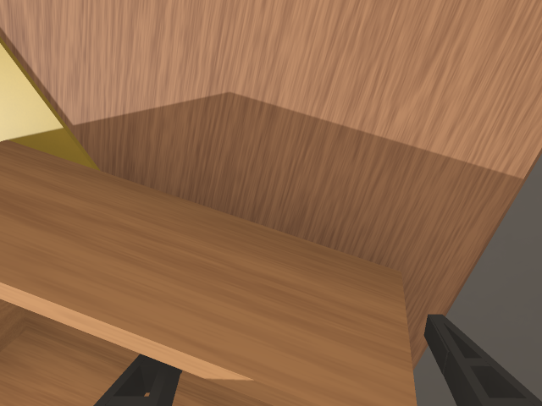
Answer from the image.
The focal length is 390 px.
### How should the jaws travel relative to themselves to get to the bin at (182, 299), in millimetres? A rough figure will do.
left by 42 mm; up by 22 mm; back by 14 mm

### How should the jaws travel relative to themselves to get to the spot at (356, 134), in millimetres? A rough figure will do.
right by 19 mm; up by 63 mm; forward by 38 mm

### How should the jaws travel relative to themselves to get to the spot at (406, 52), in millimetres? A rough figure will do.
right by 34 mm; up by 94 mm; forward by 35 mm

